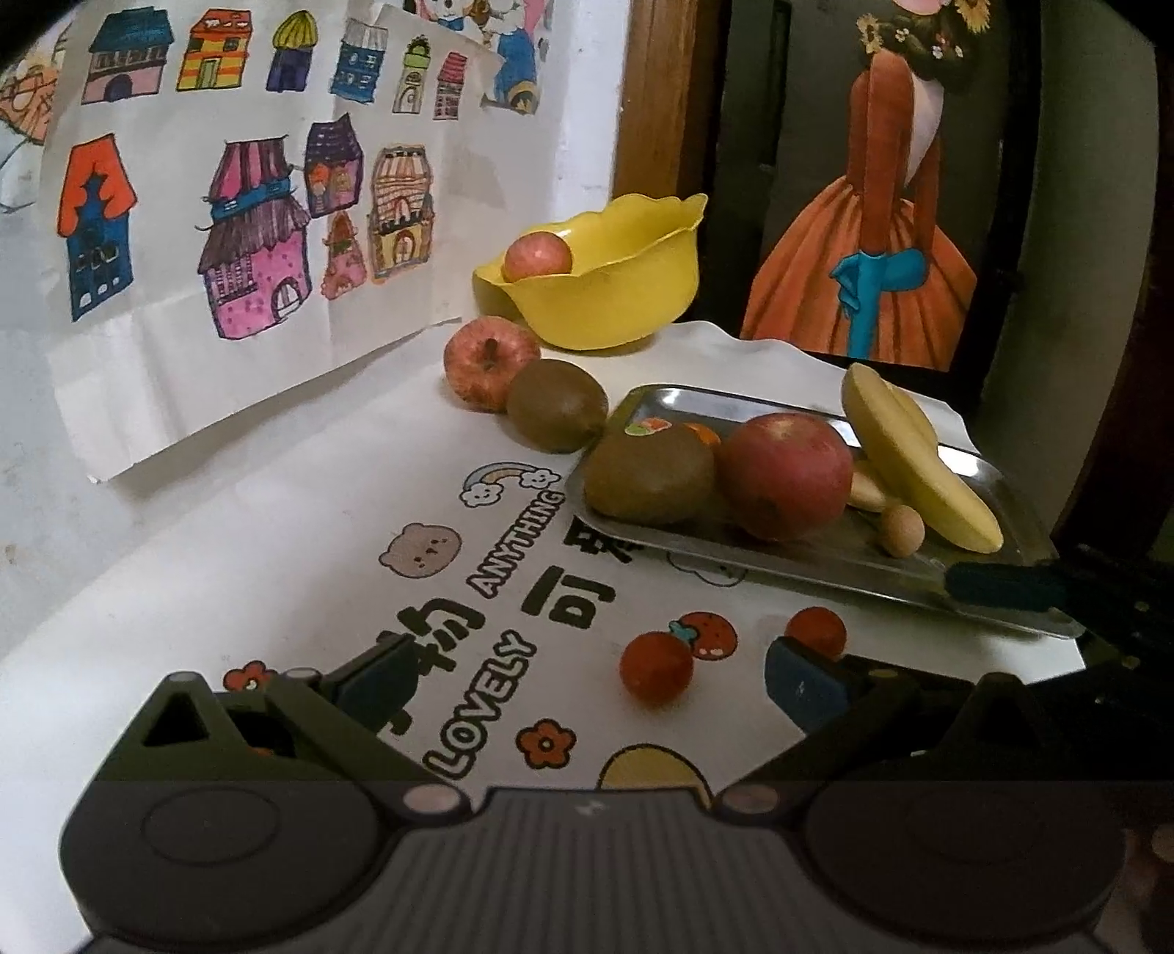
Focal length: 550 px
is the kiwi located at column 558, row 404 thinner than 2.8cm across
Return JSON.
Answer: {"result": false}
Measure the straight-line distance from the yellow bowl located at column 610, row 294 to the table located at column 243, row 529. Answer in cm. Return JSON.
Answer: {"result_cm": 31.5}
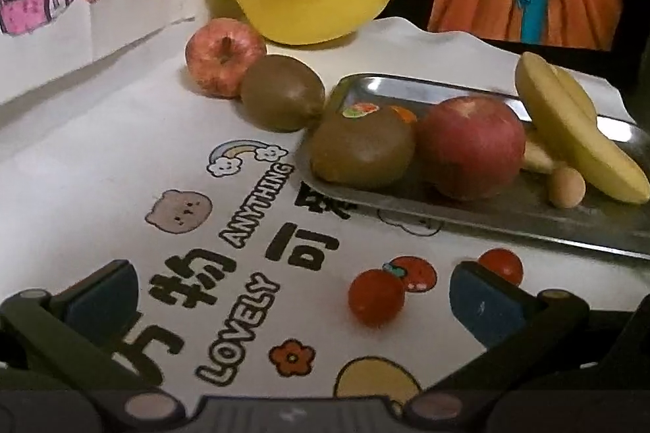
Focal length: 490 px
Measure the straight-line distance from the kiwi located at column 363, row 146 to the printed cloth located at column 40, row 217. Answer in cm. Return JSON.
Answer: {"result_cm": 18.4}
